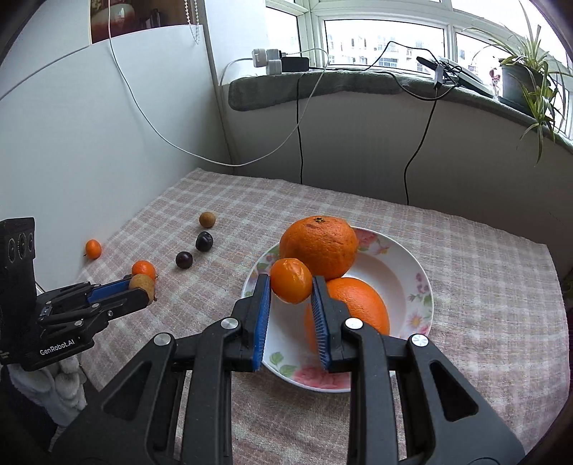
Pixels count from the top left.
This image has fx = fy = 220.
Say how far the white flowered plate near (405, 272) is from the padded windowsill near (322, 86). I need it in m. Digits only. 0.369
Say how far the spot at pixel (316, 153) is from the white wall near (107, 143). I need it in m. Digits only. 0.443
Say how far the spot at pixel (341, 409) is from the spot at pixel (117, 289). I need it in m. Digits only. 0.222
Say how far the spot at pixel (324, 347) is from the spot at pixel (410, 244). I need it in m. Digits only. 0.235
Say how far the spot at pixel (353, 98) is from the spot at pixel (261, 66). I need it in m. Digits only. 0.239
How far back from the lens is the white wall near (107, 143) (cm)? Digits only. 29.7
